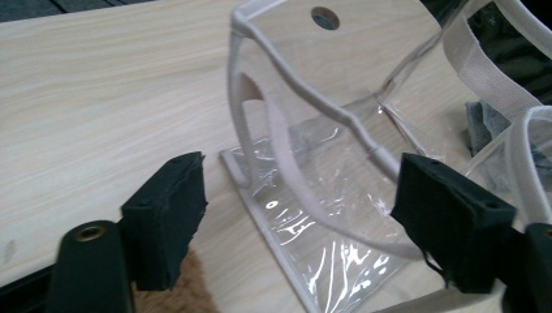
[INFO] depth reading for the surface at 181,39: 0.342 m
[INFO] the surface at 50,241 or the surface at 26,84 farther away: the surface at 26,84
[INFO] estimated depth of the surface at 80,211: 0.239 m
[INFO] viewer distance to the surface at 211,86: 0.328 m
